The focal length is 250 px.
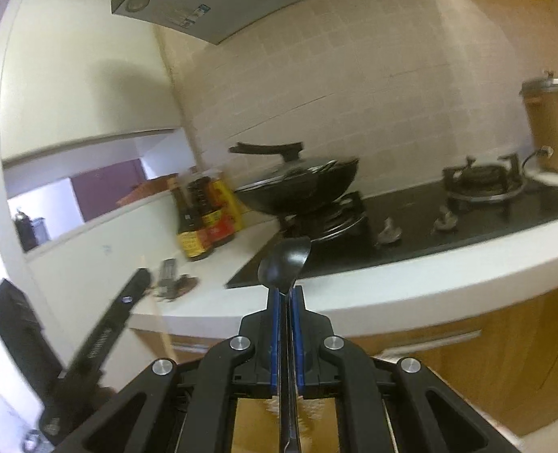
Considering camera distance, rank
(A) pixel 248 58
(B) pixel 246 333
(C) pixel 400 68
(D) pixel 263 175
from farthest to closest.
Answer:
(A) pixel 248 58, (C) pixel 400 68, (D) pixel 263 175, (B) pixel 246 333

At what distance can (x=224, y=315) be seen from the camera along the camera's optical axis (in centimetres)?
36.8

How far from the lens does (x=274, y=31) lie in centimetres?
69.7

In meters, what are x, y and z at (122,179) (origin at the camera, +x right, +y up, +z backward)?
(-0.872, 0.267, -1.169)

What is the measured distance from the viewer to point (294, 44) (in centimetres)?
69.6

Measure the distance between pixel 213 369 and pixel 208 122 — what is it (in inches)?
39.82

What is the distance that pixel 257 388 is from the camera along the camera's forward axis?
66 millimetres

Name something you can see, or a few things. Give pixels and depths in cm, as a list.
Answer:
- black ladle [285, 261]: 13.0 cm

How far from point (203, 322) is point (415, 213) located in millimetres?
463

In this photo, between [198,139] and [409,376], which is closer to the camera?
[409,376]

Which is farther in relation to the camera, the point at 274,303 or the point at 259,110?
the point at 259,110

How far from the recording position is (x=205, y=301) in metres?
0.447

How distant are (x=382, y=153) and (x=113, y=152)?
99.8cm

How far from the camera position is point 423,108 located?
630mm

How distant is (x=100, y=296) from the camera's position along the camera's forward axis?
1.692ft

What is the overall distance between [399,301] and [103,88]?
99.7 cm

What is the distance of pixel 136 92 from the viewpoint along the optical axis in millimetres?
728

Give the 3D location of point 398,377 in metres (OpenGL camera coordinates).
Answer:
(0.037, -0.047, -0.060)
